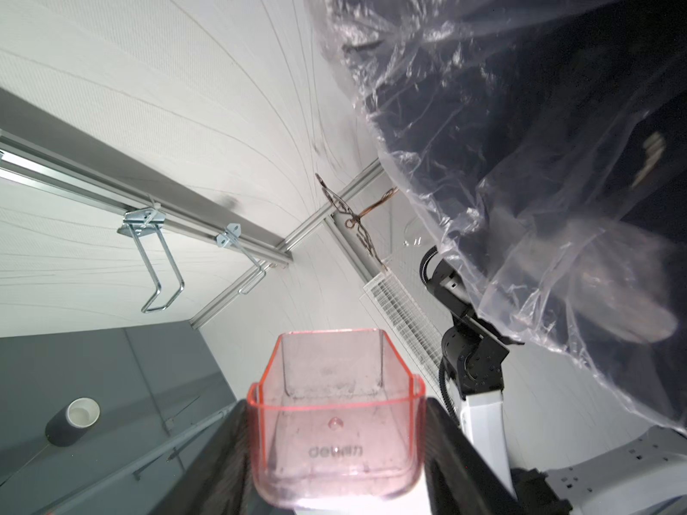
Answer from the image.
Relative to the camera, point [112, 323] sits at a depth of 66.8cm.
Relative to the camera, point [624, 349] sits at a depth of 13.4cm.
Relative to the camera, point [220, 476] sits at a depth of 7.4cm.
Relative to the camera, point [106, 263] sits at a depth of 49.7cm.
Relative to the camera, point [648, 87] sits at a depth of 14.6cm.
Relative to the camera, point [423, 156] sits at a depth of 19.6cm.
Measured from the camera, point [161, 193] is 45.3cm away.
